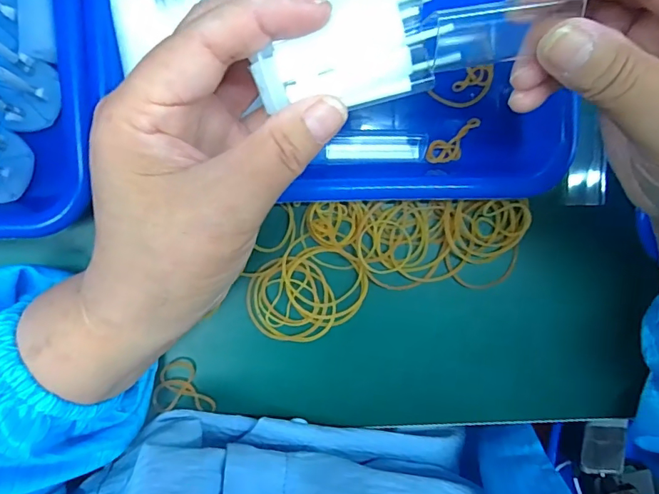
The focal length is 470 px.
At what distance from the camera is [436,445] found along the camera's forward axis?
0.287 meters

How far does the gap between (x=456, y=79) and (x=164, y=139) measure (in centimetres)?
17.5

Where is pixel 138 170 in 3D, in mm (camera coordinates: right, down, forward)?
(-63, -25, 156)

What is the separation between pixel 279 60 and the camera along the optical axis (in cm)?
16.3

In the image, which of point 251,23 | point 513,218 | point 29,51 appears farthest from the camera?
point 513,218

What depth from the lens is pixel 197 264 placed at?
160 millimetres

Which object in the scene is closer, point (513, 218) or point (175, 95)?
point (175, 95)

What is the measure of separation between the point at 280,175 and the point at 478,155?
143 mm

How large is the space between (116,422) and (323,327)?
0.116m

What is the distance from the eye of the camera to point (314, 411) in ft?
0.933

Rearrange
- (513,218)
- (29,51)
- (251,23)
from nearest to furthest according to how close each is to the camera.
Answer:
(251,23) < (29,51) < (513,218)

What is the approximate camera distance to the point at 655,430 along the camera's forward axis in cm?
26.4

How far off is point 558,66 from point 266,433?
8.80 inches

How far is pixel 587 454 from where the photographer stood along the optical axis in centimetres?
53.7

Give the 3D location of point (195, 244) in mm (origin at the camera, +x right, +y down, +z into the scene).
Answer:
(-45, -1, 156)

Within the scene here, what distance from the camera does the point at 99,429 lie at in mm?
221

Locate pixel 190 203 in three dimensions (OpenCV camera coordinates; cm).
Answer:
(-4.6, -1.4, 15.5)

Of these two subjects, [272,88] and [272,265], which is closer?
[272,88]

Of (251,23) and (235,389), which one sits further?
(235,389)

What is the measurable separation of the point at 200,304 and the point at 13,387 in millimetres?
83

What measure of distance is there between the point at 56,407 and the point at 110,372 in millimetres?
27

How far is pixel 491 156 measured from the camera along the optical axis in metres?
0.262

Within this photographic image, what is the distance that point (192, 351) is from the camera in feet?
0.885
